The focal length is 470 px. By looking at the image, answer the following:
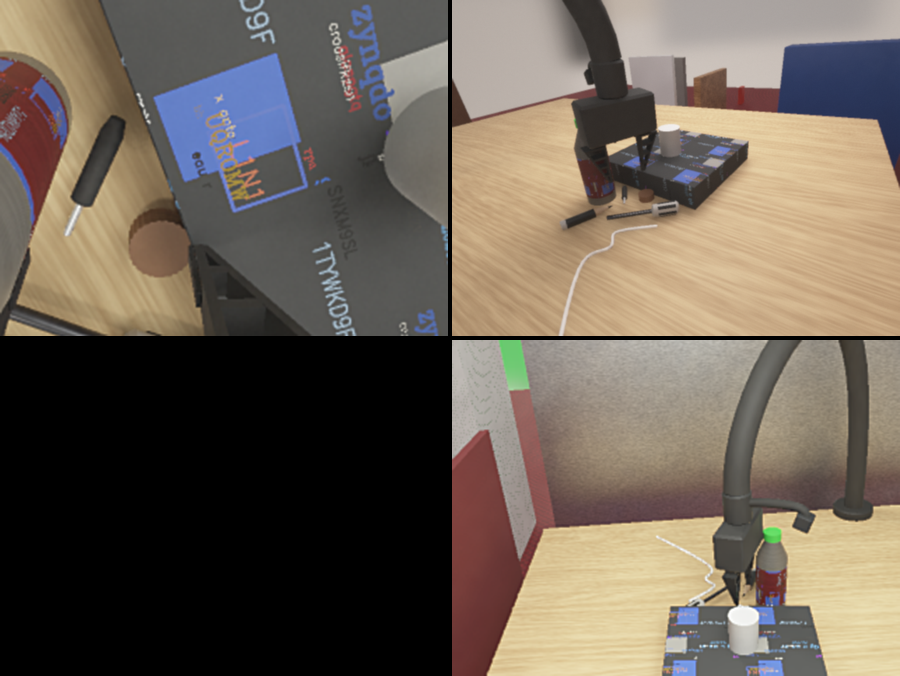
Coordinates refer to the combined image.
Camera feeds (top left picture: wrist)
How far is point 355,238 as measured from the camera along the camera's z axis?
0.609 feet

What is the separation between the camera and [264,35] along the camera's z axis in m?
0.151

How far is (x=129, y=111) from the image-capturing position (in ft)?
0.642

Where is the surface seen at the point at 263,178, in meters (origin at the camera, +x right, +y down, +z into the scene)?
(0.013, 0.003, 0.169)

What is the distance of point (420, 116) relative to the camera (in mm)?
161

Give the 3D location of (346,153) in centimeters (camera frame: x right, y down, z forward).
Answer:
(4.1, -0.6, 17.2)

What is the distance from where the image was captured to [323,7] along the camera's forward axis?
0.151 metres

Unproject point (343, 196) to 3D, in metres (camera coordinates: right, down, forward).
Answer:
(0.041, 0.009, 0.178)

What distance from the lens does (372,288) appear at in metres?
0.196

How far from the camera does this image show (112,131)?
187 millimetres

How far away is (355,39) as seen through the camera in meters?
0.157

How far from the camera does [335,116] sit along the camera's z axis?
16.6cm
